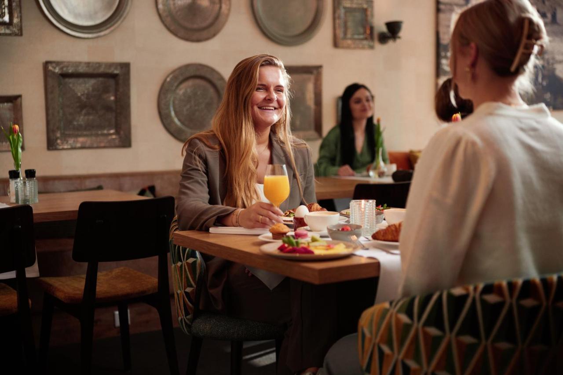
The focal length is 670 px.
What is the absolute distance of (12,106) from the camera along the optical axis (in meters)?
4.89

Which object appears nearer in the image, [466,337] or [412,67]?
[466,337]

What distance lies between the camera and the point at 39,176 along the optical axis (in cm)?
498

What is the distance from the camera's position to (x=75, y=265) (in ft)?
13.0

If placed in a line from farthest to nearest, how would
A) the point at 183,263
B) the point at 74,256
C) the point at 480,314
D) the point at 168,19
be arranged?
the point at 168,19 > the point at 74,256 > the point at 183,263 > the point at 480,314

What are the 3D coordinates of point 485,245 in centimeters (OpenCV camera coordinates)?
(41, 12, 134)

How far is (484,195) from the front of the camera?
1.29 meters

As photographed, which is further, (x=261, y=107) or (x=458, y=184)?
(x=261, y=107)

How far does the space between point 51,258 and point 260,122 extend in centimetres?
190

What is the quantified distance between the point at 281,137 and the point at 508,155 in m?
1.49

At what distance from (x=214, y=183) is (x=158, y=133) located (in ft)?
10.1

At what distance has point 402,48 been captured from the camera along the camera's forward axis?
665 centimetres

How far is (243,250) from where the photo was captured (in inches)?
68.3

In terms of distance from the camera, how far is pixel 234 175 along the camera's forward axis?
2.51 m

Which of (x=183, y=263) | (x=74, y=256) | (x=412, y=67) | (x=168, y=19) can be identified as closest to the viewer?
(x=183, y=263)

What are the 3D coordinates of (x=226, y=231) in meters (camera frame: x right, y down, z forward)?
(-0.17, 0.14, 2.06)

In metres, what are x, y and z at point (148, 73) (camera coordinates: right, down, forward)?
(-1.07, -0.92, 5.36)

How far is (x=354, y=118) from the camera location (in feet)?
19.4

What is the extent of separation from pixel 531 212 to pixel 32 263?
6.84 ft

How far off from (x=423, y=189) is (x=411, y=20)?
5.67 m

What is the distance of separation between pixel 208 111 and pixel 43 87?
1.35m

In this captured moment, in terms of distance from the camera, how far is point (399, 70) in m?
6.63

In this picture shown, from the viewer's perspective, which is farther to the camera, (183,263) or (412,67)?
(412,67)
